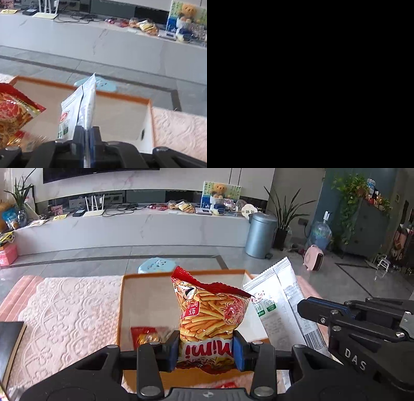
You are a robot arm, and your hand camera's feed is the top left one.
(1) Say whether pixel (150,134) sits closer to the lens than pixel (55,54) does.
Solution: yes
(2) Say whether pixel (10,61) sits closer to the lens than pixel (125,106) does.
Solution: no
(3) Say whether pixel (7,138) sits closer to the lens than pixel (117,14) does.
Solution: yes
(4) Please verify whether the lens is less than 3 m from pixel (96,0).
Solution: yes
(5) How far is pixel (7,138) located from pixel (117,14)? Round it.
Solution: About 1.9 m, straight-line.
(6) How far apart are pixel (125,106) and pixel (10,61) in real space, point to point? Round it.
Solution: 1.5 m or so.
